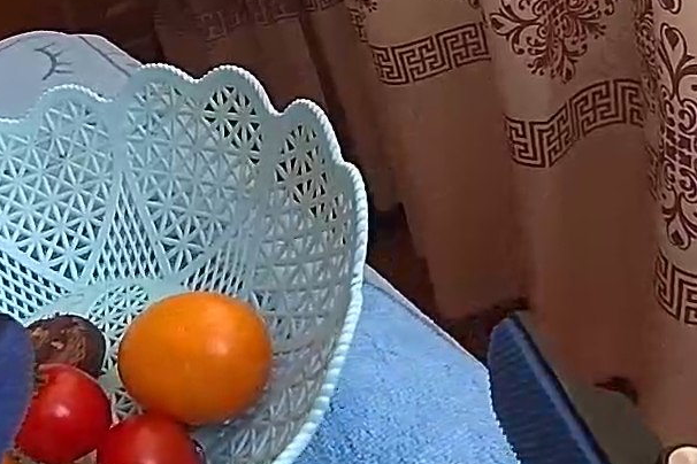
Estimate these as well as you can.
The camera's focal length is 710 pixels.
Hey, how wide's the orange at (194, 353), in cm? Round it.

roughly 4 cm

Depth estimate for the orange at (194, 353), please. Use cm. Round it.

Somewhere near 18 cm.

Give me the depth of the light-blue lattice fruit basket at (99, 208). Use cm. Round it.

That's 27 cm.

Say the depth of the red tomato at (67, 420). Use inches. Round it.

7 in or so.

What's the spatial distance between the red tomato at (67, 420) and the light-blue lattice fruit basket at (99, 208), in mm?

Close to 113 mm.

